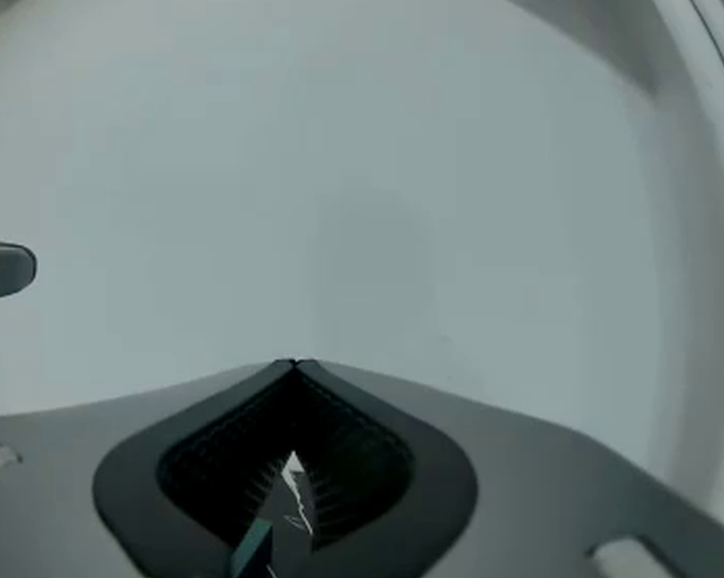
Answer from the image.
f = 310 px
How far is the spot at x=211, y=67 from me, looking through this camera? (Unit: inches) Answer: Depth: 24 in.
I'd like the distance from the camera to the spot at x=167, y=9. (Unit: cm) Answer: About 60 cm from the camera.
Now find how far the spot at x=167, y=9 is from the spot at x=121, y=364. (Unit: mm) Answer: Somewhere around 1049 mm.
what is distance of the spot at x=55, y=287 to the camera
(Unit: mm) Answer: Looks like 617 mm.
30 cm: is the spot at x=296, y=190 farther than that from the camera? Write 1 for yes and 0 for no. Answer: 1
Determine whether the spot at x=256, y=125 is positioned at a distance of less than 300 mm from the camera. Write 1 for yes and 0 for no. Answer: 0
